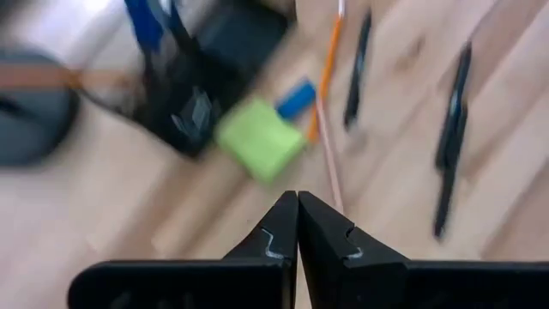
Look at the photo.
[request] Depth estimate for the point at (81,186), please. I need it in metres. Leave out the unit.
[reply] 0.323
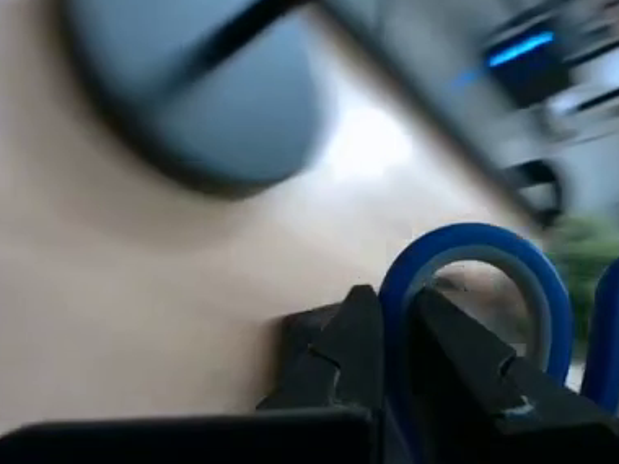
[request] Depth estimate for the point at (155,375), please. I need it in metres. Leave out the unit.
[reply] 0.226
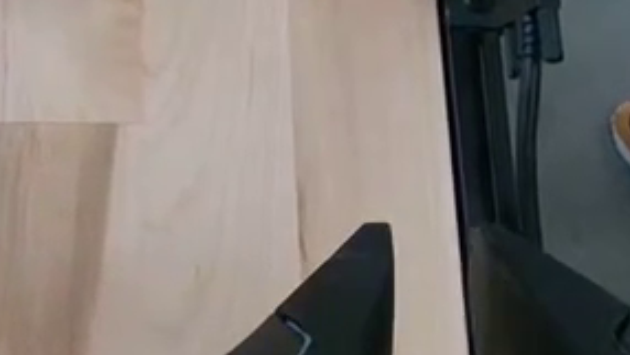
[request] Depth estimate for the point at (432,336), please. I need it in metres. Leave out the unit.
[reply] 0.216
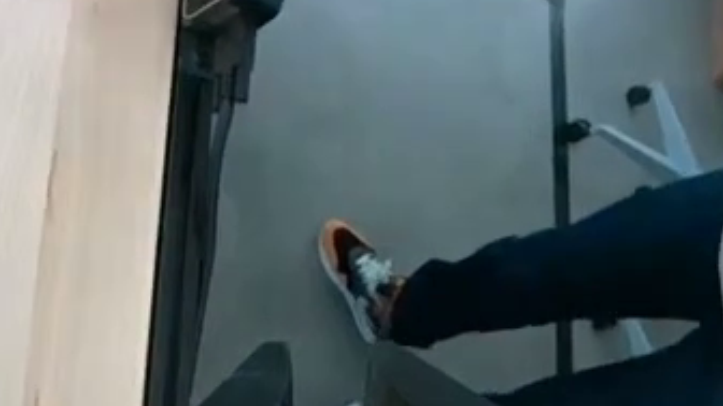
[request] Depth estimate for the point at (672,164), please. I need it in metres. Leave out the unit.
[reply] 2.091
